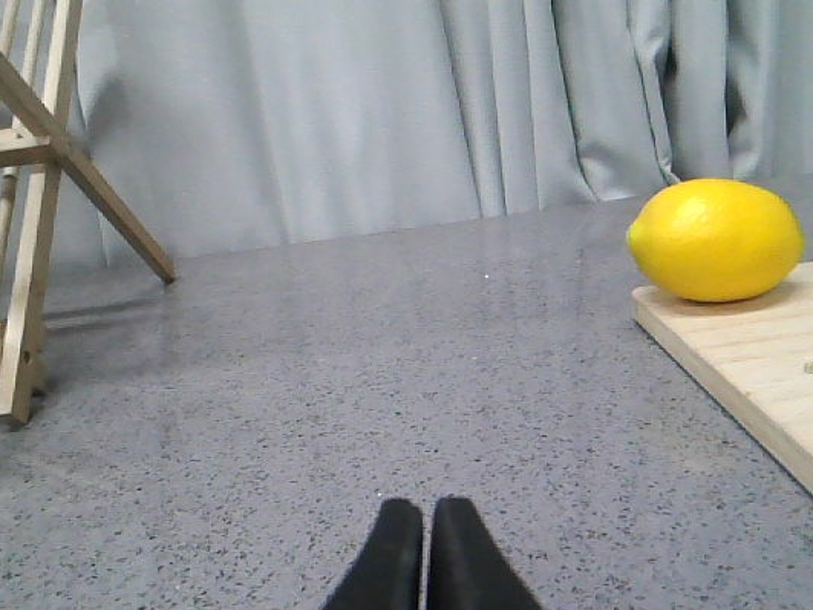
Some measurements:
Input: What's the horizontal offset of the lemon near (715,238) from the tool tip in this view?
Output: Right by 5.7 inches.
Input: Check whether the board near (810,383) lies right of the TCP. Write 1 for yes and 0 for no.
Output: 1
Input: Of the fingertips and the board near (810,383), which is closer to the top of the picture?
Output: The board near (810,383).
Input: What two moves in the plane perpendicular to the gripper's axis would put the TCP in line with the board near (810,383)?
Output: Right by 6.3 inches, down by 2.2 inches.
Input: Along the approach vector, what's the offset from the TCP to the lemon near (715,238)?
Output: 10.3 inches.
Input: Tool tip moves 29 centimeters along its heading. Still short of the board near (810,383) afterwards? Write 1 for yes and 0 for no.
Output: 0
